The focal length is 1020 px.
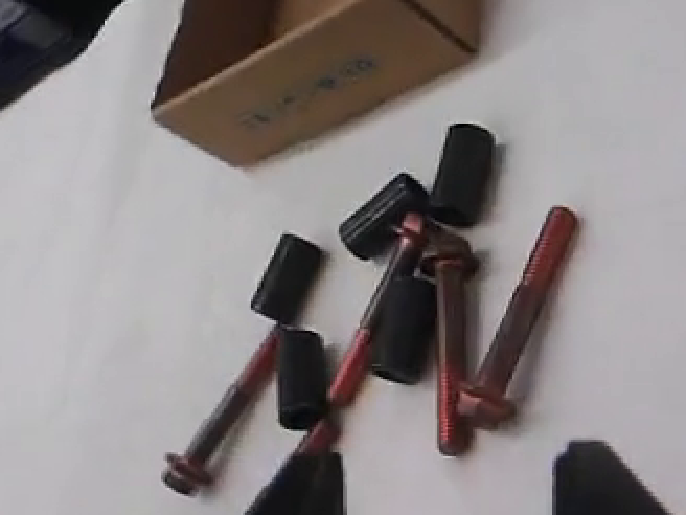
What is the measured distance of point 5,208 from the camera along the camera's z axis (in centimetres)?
71.4

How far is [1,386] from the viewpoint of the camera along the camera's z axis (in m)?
0.598

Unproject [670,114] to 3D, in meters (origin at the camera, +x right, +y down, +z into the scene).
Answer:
(0.100, -0.044, 0.307)

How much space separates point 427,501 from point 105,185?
35.0cm

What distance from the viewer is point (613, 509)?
10.4 centimetres

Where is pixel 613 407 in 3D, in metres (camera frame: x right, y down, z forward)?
(0.075, 0.041, 0.281)

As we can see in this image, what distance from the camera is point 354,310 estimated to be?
0.386 metres

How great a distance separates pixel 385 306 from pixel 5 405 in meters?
0.310

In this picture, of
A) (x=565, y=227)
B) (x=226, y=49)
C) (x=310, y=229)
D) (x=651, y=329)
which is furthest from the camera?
(x=226, y=49)

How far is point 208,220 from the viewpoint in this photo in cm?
50.0

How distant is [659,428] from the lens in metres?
0.267

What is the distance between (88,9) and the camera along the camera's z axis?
751 millimetres

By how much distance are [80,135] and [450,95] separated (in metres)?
0.342

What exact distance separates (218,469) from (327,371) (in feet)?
0.230

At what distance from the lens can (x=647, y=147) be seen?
1.012ft

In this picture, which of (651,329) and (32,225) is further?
(32,225)

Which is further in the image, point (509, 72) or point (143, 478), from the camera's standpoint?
point (143, 478)

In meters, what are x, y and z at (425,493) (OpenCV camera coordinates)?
(0.026, 0.073, 0.322)

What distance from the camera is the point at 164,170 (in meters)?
0.559

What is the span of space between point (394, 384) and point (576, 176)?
94 millimetres

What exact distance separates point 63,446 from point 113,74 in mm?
258

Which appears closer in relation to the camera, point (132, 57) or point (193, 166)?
point (193, 166)

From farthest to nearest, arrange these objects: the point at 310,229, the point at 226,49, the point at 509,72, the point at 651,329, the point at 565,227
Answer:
the point at 226,49
the point at 310,229
the point at 509,72
the point at 565,227
the point at 651,329
